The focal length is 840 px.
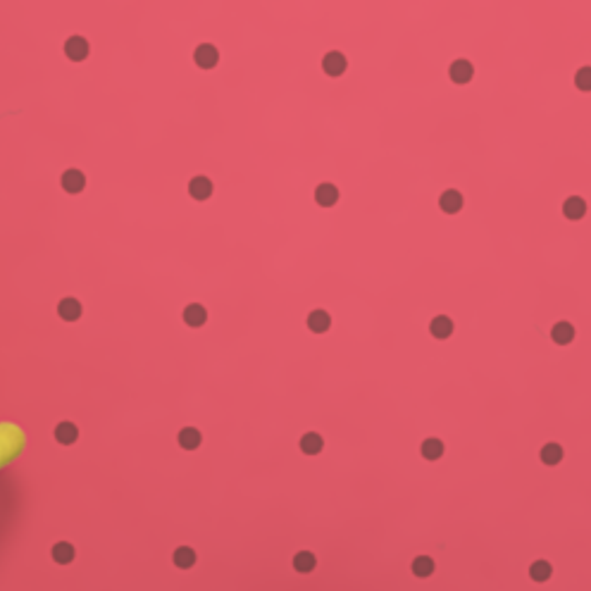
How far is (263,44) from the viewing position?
0.278 meters

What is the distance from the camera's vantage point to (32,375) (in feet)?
0.878

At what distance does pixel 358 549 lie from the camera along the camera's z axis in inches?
10.98

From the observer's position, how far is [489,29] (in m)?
0.286

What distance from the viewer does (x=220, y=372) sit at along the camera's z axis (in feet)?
0.901

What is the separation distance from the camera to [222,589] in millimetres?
274

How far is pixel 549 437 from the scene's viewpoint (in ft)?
0.941

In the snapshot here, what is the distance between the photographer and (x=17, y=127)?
0.269 meters
